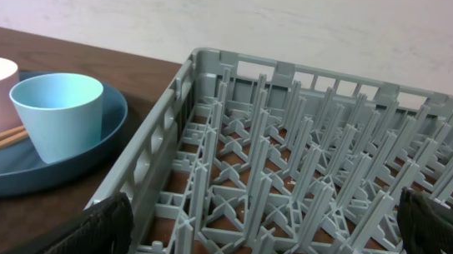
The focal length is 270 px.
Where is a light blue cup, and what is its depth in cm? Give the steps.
Pixel: (56, 99)
Edge pixels: (48, 74), (84, 151)
Size in pixels = sqrt((84 - 48)^2 + (151 - 74)^2) = 85 px
Physical size ≈ 9.0 cm
Distance = focal length * physical size / size in pixels = 270 * 9.0 / 85 = 28.6 cm
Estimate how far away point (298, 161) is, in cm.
34.5
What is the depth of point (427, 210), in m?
0.08
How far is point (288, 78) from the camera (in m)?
0.45
